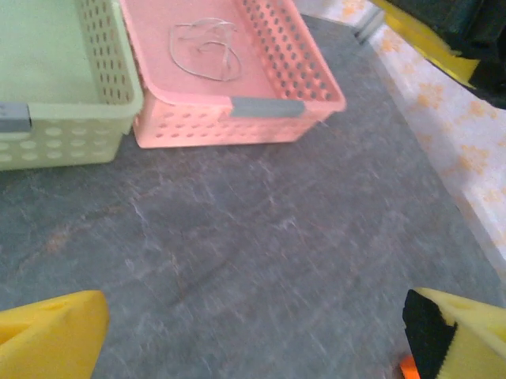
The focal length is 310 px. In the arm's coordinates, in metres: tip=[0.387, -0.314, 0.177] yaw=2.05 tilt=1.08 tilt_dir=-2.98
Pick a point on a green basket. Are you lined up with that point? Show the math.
Green basket: at (71, 94)
Going straight down, the gripper lands at: (140, 346)
Gap right in the image: about -0.095 m
Gap up in the image: about 0.196 m
Image right, in the arm's axes = (cos(yaw), sin(yaw)) = (cos(2.05), sin(2.05)) = (-0.461, 0.887)
Image up, in the arm's axes = (-sin(yaw), cos(yaw)) = (-0.887, -0.461)
Move = gap right * image right + gap up * image up = -0.095 * (-0.461, 0.887) + 0.196 * (-0.887, -0.461) = (-0.130, -0.175) m
Target = tip + move = (0.387, -0.314) + (-0.130, -0.175) = (0.257, -0.489) m
Length of the move = sqrt((-0.130)^2 + (-0.175)^2) = 0.218 m
Lined up (within 0.02 m)? 0.218 >= 0.02, so no
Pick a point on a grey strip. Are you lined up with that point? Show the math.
Grey strip: at (247, 106)
Going straight down, the gripper lands at: (140, 346)
Gap right in the image: about 0.037 m
Gap up in the image: about 0.169 m
Image right, in the arm's axes = (cos(yaw), sin(yaw)) = (cos(2.05), sin(2.05)) = (-0.461, 0.887)
Image up, in the arm's axes = (-sin(yaw), cos(yaw)) = (-0.887, -0.461)
Move = gap right * image right + gap up * image up = 0.037 * (-0.461, 0.887) + 0.169 * (-0.887, -0.461) = (-0.167, -0.045) m
Target = tip + move = (0.387, -0.314) + (-0.167, -0.045) = (0.220, -0.359) m
Length of the move = sqrt((-0.167)^2 + (-0.045)^2) = 0.173 m
Lined up (within 0.02 m)? 0.173 >= 0.02, so no
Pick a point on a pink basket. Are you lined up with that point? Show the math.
Pink basket: at (287, 91)
Going straight down, the gripper lands at: (140, 346)
Gap right in the image: about 0.123 m
Gap up in the image: about 0.288 m
Image right, in the arm's axes = (cos(yaw), sin(yaw)) = (cos(2.05), sin(2.05)) = (-0.461, 0.887)
Image up, in the arm's axes = (-sin(yaw), cos(yaw)) = (-0.887, -0.461)
Move = gap right * image right + gap up * image up = 0.123 * (-0.461, 0.887) + 0.288 * (-0.887, -0.461) = (-0.312, -0.024) m
Target = tip + move = (0.387, -0.314) + (-0.312, -0.024) = (0.075, -0.338) m
Length of the move = sqrt((-0.312)^2 + (-0.024)^2) = 0.313 m
Lined up (within 0.02 m)? 0.313 >= 0.02, so no
